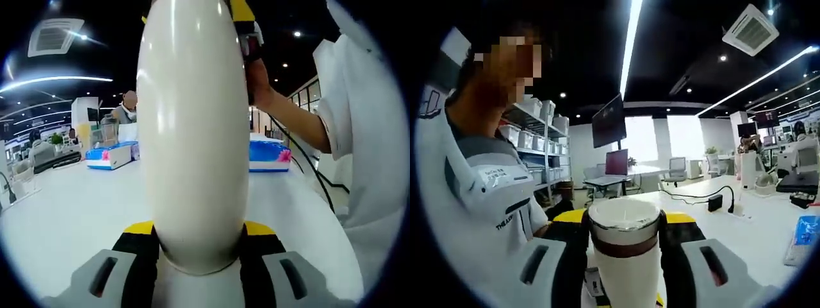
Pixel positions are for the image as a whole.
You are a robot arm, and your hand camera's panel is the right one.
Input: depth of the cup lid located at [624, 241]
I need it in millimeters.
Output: 74 mm.
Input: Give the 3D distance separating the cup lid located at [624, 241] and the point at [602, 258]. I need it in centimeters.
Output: 3.0 cm.
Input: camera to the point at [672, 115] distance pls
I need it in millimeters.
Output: 5337 mm.
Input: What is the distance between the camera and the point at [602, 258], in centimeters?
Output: 7.9 cm.
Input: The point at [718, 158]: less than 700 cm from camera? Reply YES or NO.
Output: YES.
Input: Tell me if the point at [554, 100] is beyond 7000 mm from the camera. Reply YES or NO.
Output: NO.
